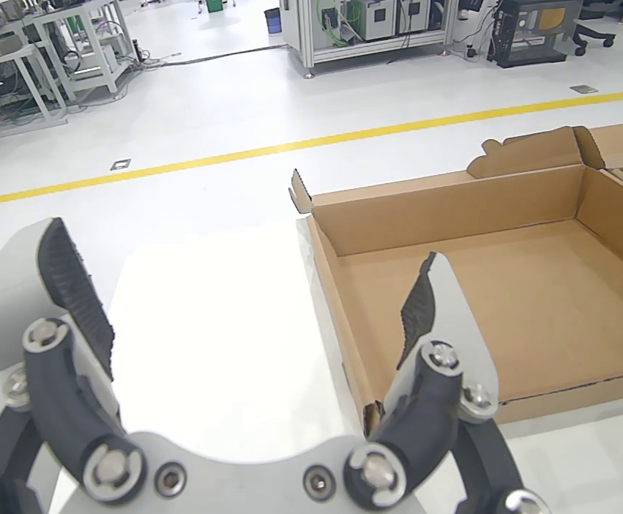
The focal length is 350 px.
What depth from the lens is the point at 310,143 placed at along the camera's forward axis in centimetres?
207.6

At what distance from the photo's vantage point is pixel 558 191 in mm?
436

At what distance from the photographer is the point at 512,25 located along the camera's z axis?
258.0 centimetres

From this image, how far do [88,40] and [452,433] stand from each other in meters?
3.933

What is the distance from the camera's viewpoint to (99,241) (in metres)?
1.556

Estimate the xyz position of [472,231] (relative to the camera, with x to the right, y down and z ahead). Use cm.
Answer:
(18.5, -3.0, 44.2)

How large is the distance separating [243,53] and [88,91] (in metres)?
1.713

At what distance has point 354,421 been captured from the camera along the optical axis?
0.300m

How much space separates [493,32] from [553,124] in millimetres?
1230

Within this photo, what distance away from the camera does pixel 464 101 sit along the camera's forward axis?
2.307 meters

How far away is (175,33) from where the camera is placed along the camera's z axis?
4.436m

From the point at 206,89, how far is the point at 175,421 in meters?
3.175

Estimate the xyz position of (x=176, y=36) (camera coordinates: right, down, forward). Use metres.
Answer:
(-1.804, -3.038, 4.341)

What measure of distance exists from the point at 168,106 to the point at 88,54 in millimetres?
1306

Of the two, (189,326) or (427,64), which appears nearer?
(189,326)

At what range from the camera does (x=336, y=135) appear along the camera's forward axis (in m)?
2.113

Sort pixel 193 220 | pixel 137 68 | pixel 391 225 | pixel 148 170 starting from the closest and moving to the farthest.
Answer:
pixel 391 225
pixel 193 220
pixel 148 170
pixel 137 68

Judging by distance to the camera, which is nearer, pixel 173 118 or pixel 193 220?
pixel 193 220

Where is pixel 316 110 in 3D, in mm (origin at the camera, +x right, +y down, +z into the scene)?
(41, -998, 2385)

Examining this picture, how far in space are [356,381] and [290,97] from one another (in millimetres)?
2686

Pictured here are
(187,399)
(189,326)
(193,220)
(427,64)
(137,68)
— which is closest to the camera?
(187,399)

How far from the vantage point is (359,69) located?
2.885 m
